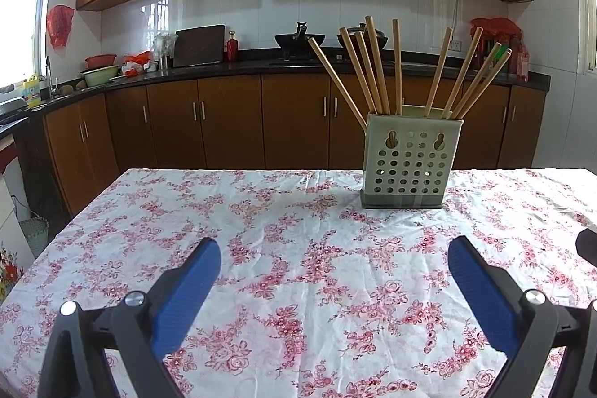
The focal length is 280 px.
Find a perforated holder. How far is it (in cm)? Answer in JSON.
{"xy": [410, 149], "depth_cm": 36.9}
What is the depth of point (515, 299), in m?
0.066
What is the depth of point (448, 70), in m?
1.633
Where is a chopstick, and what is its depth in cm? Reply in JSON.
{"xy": [448, 107], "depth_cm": 34.7}
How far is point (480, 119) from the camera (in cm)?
158.6
